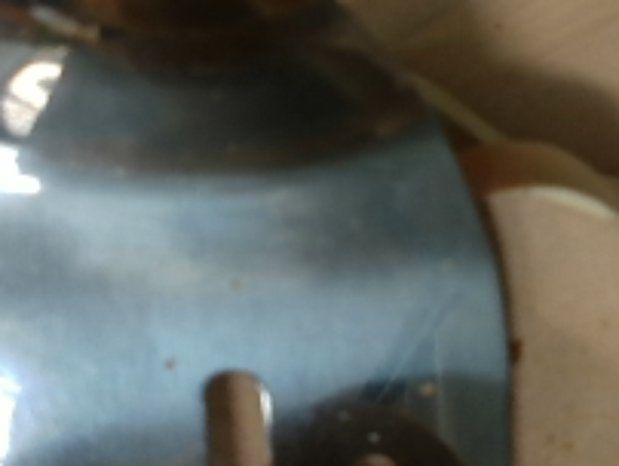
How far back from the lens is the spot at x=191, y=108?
approx. 77 millimetres

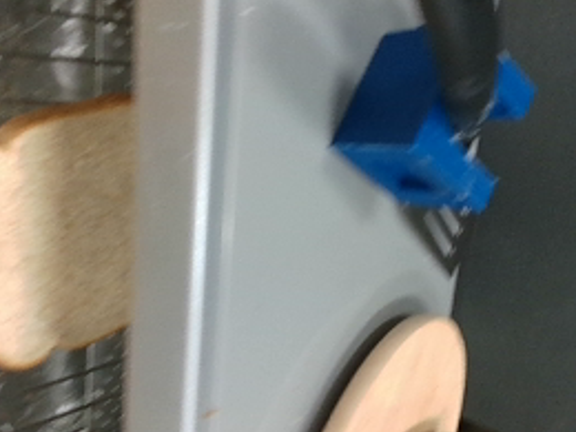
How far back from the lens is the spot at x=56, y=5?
approx. 334 millimetres

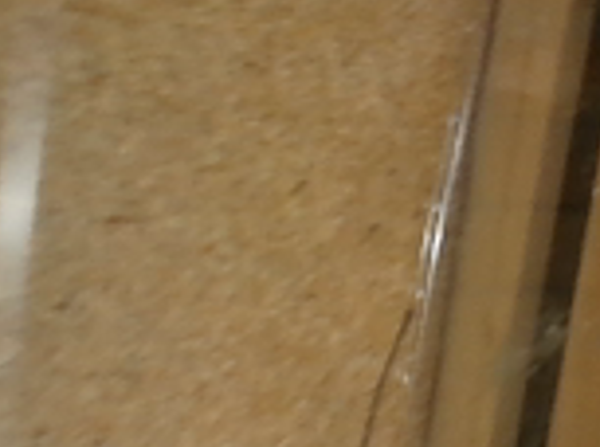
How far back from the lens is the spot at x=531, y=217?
approx. 210 millimetres

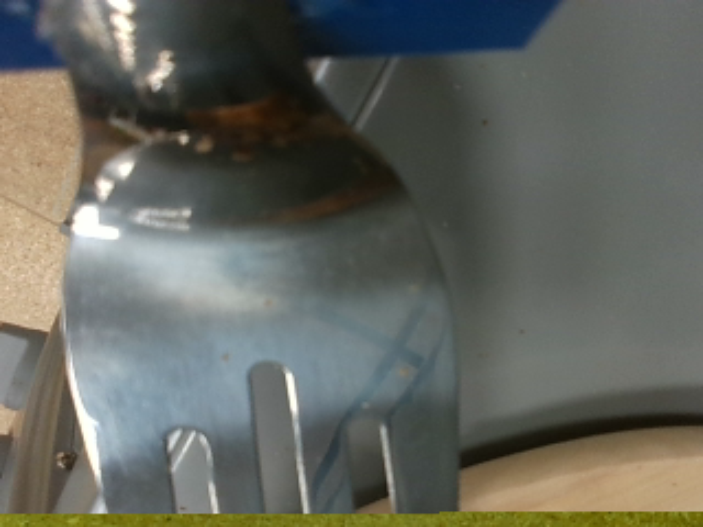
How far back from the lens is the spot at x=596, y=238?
approx. 119 millimetres

